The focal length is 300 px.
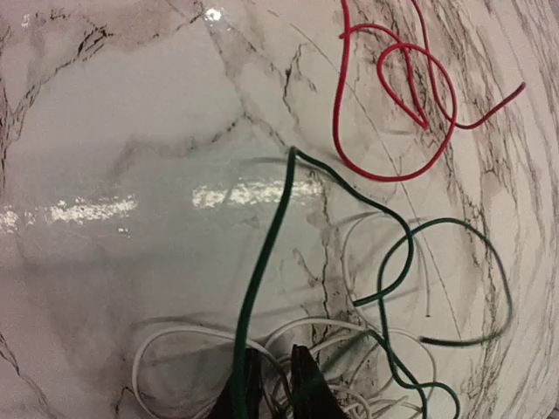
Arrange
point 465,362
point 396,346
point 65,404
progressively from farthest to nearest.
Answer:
point 465,362 → point 396,346 → point 65,404

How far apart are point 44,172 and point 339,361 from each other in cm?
12.5

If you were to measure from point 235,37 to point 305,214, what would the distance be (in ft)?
0.216

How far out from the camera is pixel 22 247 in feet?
0.228

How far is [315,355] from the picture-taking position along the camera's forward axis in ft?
0.340

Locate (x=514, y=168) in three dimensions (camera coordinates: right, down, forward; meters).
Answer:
(0.165, -0.027, 0.158)

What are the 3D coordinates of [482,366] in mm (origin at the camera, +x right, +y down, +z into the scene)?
(143, 108, 150)

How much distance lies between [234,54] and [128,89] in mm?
37

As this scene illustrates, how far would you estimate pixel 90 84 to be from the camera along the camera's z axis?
77 millimetres

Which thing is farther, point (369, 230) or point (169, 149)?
point (369, 230)

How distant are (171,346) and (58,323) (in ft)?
0.125

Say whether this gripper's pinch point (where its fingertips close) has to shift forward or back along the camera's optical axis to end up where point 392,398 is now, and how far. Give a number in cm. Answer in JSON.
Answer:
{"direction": "forward", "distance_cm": 2.6}

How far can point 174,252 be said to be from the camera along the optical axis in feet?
0.284

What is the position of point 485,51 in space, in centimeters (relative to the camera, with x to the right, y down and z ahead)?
(14.4, -10.5, 15.0)

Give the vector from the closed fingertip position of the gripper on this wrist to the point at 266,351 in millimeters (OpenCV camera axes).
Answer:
(-3, -2, 3)

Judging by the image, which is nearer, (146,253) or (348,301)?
(146,253)

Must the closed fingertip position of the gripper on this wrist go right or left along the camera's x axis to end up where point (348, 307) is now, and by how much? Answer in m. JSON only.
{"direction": "right", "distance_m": 0.028}

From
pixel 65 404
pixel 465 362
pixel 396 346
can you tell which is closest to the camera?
pixel 65 404

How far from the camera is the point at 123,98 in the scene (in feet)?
0.264

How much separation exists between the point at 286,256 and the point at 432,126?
0.093 metres

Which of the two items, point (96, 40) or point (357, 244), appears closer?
point (96, 40)

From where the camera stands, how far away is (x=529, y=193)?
16.8cm

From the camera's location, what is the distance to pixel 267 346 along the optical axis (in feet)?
0.318

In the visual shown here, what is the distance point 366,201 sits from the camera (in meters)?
0.110

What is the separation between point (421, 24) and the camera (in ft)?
0.413

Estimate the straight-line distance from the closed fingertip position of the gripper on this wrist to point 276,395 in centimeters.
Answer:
1.9

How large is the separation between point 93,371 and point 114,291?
0.031m
